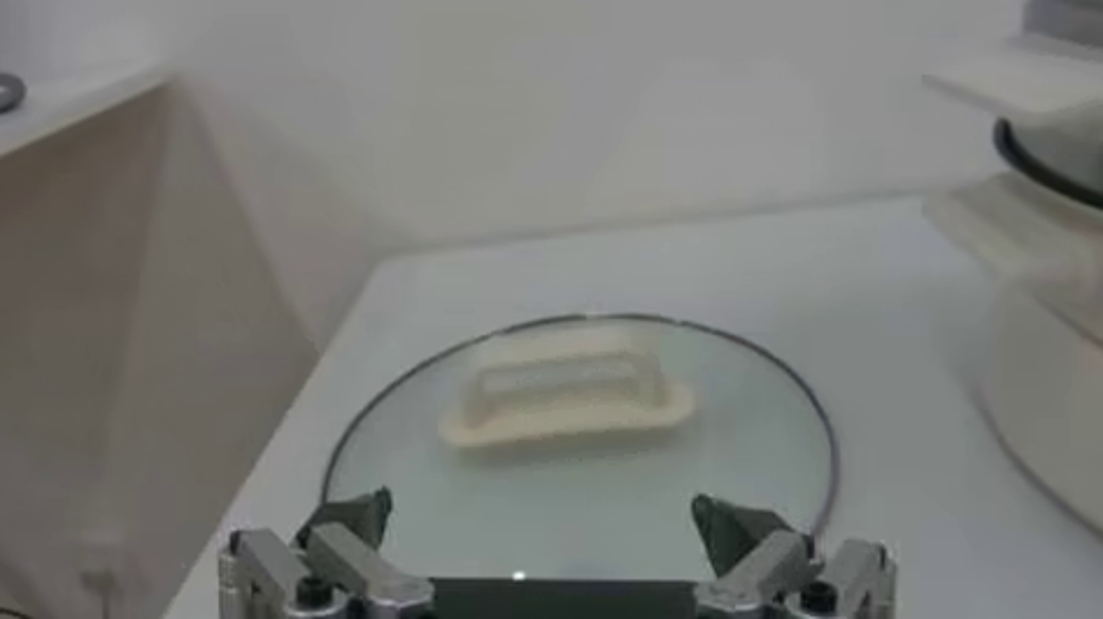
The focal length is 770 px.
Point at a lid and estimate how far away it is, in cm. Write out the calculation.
Pixel: (545, 443)
Edges: (338, 446), (834, 446)
Size in the image = 834 − 338 = 496 px
True size ≈ 27.1 cm
Depth = focal length × true size ÷ size in the image = 770 × 27.1 ÷ 496 = 42.1 cm
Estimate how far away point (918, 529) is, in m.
0.325
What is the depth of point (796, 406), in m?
0.413
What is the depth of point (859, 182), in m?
0.634
